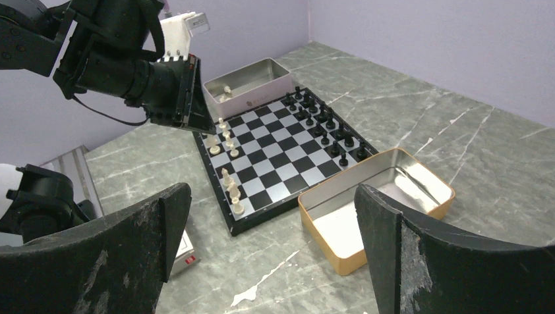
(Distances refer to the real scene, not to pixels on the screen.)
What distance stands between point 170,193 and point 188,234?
0.356 meters

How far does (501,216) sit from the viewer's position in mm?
393

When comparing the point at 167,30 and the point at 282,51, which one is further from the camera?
the point at 282,51

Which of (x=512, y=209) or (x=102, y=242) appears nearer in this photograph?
(x=102, y=242)

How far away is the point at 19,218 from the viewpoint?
0.348 metres

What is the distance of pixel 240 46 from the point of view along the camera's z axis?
30.57 inches

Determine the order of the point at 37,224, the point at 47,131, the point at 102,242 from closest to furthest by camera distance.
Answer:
the point at 102,242, the point at 37,224, the point at 47,131

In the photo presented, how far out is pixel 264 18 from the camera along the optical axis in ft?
2.560

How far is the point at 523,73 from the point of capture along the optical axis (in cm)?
49.1

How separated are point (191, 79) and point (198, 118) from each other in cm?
5.8

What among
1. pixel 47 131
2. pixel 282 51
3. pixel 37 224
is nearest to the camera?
pixel 37 224

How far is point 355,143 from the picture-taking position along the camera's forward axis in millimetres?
516

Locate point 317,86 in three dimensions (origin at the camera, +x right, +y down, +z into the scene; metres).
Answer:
(0.098, -0.173, 0.700)

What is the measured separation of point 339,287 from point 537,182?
0.345 metres

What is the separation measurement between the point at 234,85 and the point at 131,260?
0.686 metres

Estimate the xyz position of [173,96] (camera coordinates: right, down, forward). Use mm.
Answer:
(-135, -79, 372)

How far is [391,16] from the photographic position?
25.29 inches

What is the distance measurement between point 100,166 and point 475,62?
0.793m

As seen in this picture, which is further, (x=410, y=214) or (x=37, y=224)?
(x=37, y=224)

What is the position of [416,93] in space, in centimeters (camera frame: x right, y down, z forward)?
(30.6, -14.0, 61.9)

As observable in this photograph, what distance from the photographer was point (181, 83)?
1.209 ft

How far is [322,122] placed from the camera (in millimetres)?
572

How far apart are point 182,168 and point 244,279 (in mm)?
266
